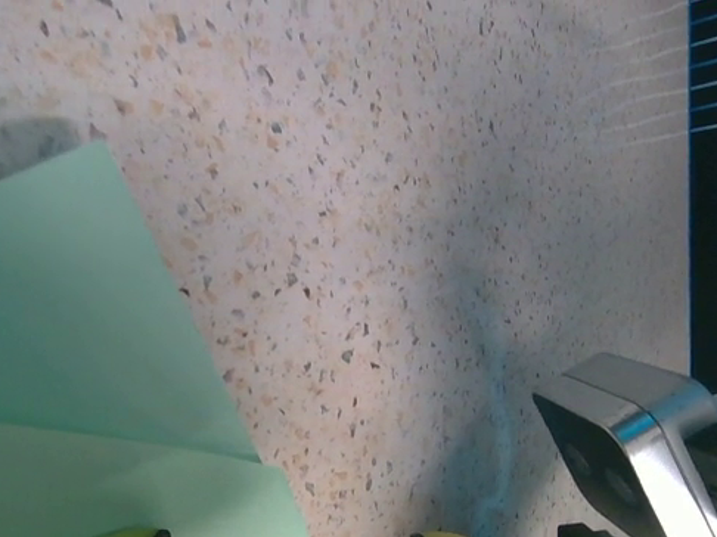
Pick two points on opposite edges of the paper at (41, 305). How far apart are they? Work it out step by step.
Real span ≈ 4.1 cm
Edges: (24, 424), (64, 156)
Span in the image = √((64 - 24)² + (424 - 156)²) = 271 px
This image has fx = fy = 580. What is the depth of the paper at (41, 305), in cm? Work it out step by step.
Depth = focal length × real span / span in the image = 580 × 4.1 / 271 = 8.8 cm
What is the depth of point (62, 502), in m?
0.088
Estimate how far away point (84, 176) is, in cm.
9.0
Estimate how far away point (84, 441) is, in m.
0.091
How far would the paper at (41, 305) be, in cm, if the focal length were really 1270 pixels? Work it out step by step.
Depth = focal length × real span / span in the image = 1270 × 4.1 / 271 = 19.2 cm
